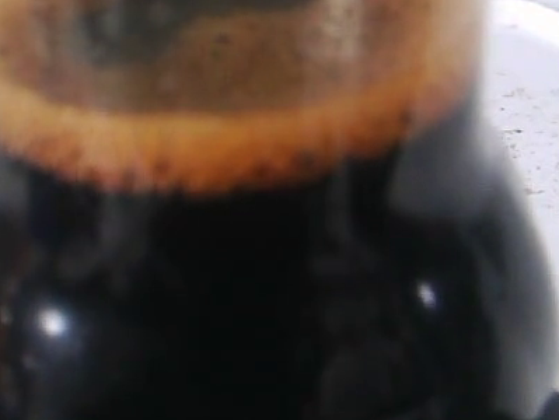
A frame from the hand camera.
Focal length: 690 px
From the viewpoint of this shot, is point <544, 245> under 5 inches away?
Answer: no
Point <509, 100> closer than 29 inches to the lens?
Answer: yes
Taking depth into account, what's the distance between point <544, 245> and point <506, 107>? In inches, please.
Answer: Straight line: 3.8 inches.
